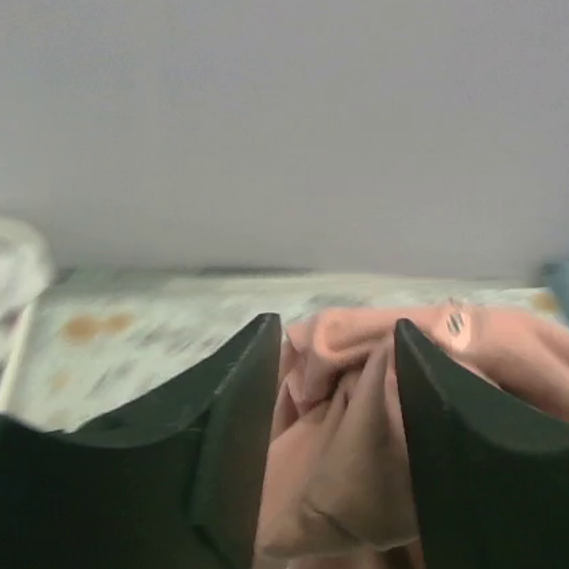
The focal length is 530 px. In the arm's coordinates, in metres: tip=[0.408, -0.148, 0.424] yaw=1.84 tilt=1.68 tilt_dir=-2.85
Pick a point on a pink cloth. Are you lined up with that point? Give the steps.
Pink cloth: at (338, 520)
Spot straight below the gripper: (330, 337)
Error right in the picture ~ 0.008 m
Error up in the picture ~ -0.042 m
Picture right, in the arm's axes = (cos(yaw), sin(yaw)) = (cos(1.84), sin(1.84)) = (-0.266, 0.964)
Picture up, in the arm's axes = (-sin(yaw), cos(yaw)) = (-0.964, -0.266)
Move = error right * picture right + error up * picture up = 0.008 * (-0.266, 0.964) + (-0.042) * (-0.964, -0.266) = (0.038, 0.019) m
New position = tip + move = (0.408, -0.148) + (0.038, 0.019) = (0.446, -0.129) m
Length of the move = sqrt(0.038**2 + 0.019**2) = 0.042 m
Lined up (within 0.02 m)? 0.042 >= 0.02, so no
